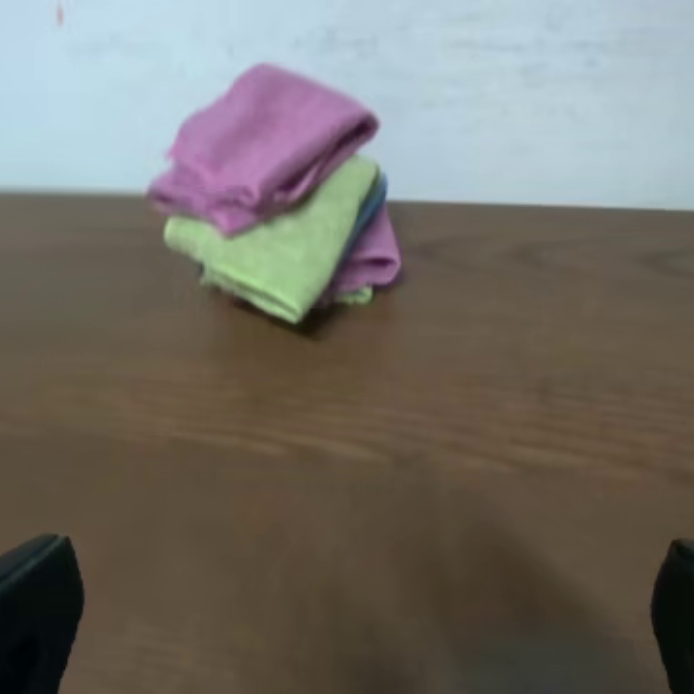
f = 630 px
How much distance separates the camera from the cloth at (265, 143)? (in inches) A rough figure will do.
18 inches.
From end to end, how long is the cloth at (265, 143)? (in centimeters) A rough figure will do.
15 centimeters.
